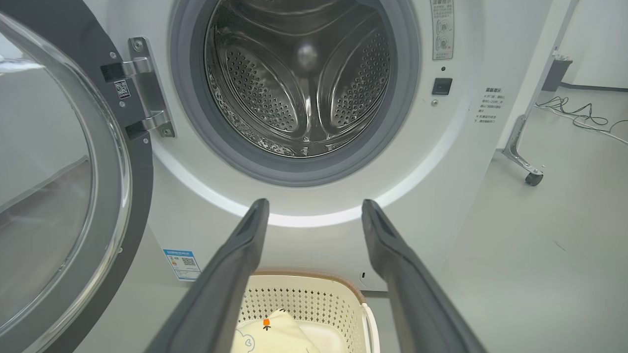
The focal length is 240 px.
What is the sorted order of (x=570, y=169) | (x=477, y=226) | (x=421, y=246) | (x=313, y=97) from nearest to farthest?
(x=313, y=97) → (x=421, y=246) → (x=477, y=226) → (x=570, y=169)

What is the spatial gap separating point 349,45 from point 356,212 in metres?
0.260

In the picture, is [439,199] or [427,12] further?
[439,199]

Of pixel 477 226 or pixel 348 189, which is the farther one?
pixel 477 226

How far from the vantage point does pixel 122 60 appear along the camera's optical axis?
28.1 centimetres

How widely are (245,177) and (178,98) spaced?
15.6 centimetres

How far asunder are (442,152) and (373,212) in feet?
0.979

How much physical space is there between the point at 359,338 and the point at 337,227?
179 mm

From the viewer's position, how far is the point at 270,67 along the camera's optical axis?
1.110ft

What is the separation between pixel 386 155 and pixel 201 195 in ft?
1.016

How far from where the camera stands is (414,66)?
297 mm

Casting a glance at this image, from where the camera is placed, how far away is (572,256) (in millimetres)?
643

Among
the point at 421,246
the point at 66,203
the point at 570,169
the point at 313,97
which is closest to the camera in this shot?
the point at 66,203

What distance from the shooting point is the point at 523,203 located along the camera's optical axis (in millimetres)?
835

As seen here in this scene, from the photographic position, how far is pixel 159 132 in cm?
36.2

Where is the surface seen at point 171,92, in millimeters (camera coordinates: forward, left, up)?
(328, 197, 115)

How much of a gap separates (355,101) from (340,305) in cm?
36.5

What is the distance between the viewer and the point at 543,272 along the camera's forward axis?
0.605 m

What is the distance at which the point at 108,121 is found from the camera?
0.799ft

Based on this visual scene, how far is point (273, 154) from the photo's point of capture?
1.320 feet

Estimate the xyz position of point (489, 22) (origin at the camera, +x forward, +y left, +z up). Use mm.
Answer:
(254, -192, 169)

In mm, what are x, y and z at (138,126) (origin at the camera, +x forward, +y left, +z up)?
(317, 234, 67)

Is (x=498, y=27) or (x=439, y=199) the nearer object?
(x=498, y=27)
